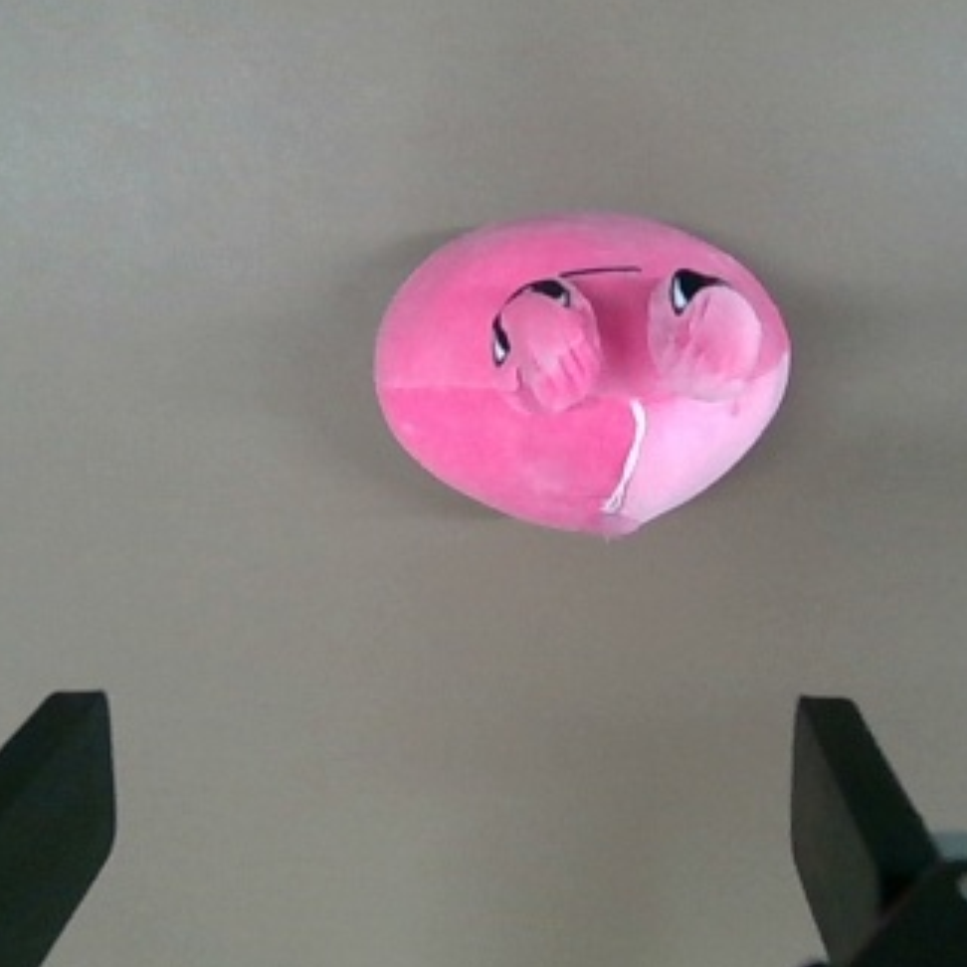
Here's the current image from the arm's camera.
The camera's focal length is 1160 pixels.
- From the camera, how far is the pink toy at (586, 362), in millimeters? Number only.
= 426
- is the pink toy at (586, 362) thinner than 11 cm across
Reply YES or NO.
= NO
